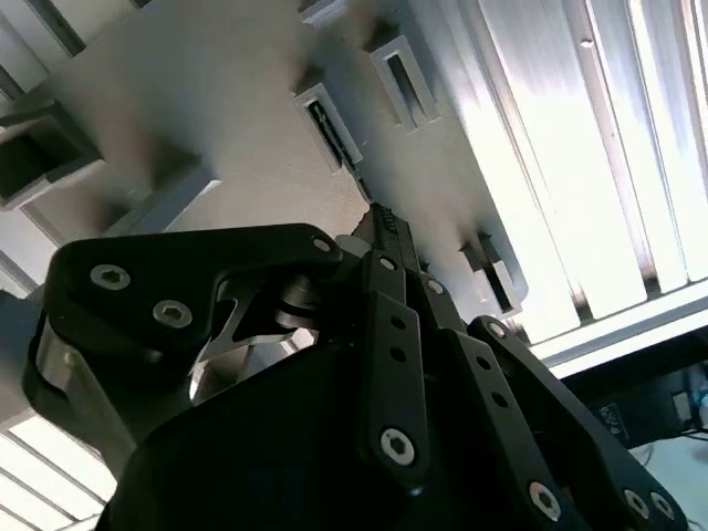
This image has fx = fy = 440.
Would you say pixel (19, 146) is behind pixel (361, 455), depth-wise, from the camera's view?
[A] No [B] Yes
[B]
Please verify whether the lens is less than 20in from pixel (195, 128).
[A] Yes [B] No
[A]
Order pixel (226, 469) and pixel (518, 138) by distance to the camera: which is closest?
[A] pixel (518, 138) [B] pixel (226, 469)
[B]
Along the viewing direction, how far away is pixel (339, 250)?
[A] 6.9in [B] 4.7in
[B]
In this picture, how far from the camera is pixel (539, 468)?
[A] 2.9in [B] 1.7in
[A]
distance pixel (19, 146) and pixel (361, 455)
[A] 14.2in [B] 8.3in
[B]
